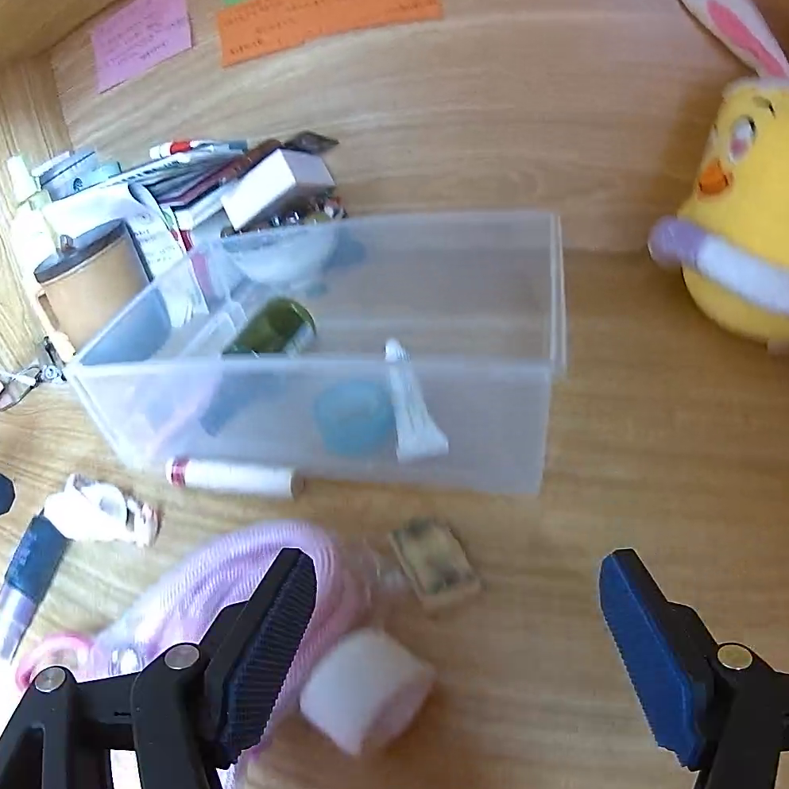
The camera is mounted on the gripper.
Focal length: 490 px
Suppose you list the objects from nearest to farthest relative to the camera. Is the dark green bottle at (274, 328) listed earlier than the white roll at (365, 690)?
No.
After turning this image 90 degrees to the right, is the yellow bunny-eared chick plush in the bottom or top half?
Bottom.
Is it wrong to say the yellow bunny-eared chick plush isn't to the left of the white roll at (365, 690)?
No.
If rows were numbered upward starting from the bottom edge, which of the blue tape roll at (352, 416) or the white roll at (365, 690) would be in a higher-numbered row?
The blue tape roll.
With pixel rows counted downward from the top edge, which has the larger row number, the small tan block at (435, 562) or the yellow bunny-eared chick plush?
The small tan block.
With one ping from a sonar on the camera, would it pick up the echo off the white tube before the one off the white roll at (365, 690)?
No.
